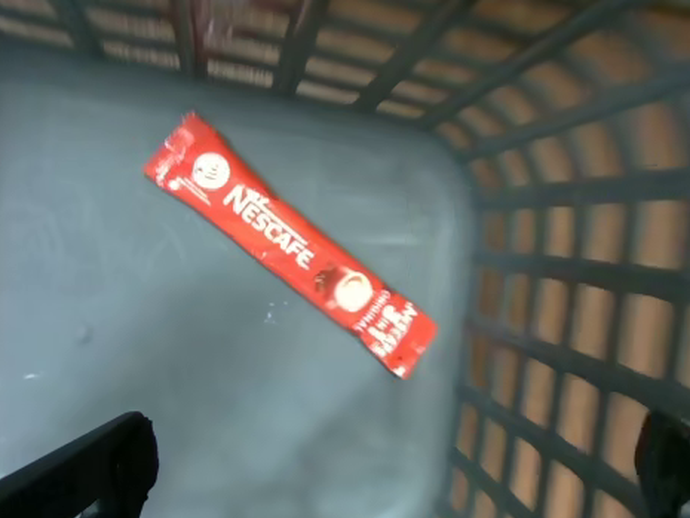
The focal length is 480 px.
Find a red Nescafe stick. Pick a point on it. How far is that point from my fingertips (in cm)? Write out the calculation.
Where the fingertips would meet: at (392, 438), depth ≈ 9.5 cm
Red Nescafe stick: at (290, 244), depth ≈ 22.0 cm
Forward = object depth - fingertip depth = 22.0 - 9.5 = 12.5 cm
Right of the fingertips ≈ -4.8 cm
Down from the fingertips ≈ -4.5 cm
Straight-line distance = sqrt(forward^2 + right^2 + down^2) = sqrt(12.5^2 + (-4.8)^2 + (-4.5)^2) = 14.1 cm
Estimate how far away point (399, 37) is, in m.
0.154
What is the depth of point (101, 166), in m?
0.202
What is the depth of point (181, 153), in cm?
20.6
